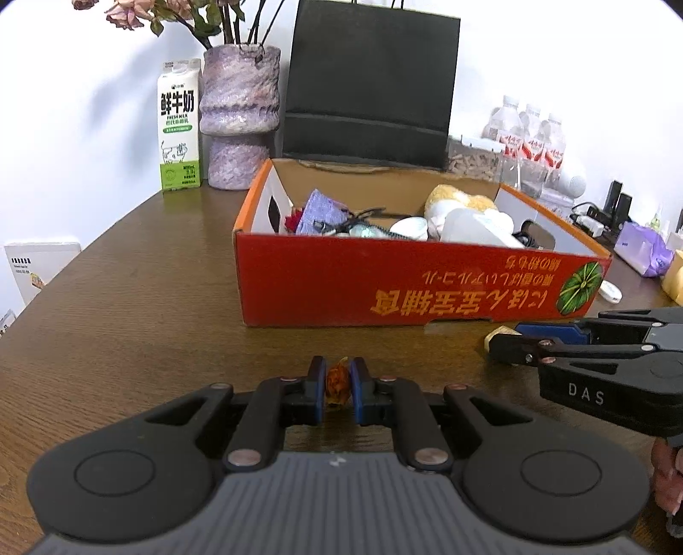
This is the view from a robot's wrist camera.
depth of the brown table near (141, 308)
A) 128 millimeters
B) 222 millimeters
B) 222 millimeters
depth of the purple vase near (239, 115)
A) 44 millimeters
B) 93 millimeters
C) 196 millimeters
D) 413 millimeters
D) 413 millimeters
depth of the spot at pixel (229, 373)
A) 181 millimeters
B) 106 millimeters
A) 181 millimeters
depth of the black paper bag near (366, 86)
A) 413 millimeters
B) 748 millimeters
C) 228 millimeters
A) 413 millimeters
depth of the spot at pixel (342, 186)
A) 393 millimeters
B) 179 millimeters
A) 393 millimeters
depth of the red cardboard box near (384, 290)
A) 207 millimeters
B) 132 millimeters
A) 207 millimeters
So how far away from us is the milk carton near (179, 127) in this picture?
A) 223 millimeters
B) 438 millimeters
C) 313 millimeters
B) 438 millimeters
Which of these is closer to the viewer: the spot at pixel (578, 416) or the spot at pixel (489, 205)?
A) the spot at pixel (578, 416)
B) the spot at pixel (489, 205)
A) the spot at pixel (578, 416)
